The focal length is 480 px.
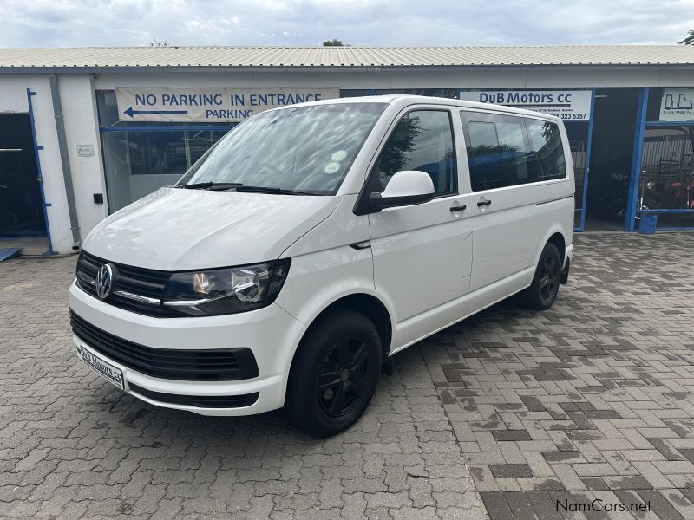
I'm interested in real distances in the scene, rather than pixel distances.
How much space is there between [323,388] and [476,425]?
1102 mm

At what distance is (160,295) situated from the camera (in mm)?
2477

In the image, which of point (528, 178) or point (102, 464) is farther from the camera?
point (528, 178)

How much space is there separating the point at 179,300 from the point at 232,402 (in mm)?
606

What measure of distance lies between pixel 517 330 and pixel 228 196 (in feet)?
10.9

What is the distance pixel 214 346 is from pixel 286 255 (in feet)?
1.93

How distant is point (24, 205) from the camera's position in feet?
39.4

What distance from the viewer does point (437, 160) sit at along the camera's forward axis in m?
3.57

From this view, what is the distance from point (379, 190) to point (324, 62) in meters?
7.34

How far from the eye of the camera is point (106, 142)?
9.29 m

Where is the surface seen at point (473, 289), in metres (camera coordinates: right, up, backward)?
(1.08, -0.26, -4.08)

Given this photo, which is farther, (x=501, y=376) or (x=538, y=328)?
(x=538, y=328)

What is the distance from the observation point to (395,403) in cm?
347

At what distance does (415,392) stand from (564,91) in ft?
29.0

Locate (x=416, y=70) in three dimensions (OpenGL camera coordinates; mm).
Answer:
(1372, 3723, -9367)

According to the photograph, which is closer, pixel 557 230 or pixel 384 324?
pixel 384 324

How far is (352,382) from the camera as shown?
10.0 ft

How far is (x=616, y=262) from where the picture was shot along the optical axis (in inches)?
319

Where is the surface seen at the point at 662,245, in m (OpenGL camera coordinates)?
(6.26, 0.28, -9.47)

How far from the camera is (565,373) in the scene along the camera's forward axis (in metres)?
3.92

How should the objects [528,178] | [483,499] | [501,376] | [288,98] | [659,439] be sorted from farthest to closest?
1. [288,98]
2. [528,178]
3. [501,376]
4. [659,439]
5. [483,499]

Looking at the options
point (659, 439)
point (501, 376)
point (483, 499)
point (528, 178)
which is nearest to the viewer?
point (483, 499)

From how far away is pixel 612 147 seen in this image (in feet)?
45.4
